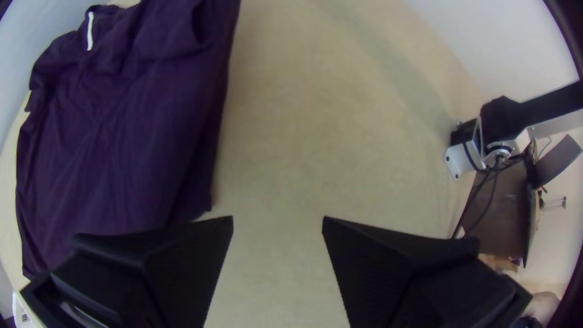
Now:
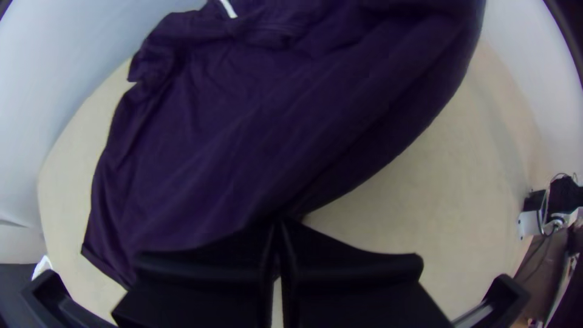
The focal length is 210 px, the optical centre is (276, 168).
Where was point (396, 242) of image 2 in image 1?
[252, 203]
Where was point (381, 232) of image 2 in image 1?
[230, 195]
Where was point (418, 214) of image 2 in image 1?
[274, 168]
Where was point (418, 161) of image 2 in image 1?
[266, 112]
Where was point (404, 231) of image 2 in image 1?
[259, 189]
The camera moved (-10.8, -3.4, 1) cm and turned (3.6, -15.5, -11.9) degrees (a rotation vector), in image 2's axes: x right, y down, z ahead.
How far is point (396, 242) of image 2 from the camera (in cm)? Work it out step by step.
Same point in image 1: (252, 203)
Lens distortion: too large to triangulate
Depth ≈ 19.3 cm
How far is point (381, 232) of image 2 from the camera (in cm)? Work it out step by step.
Same point in image 1: (230, 195)
Lens distortion: too large to triangulate
Depth ≈ 19.7 cm
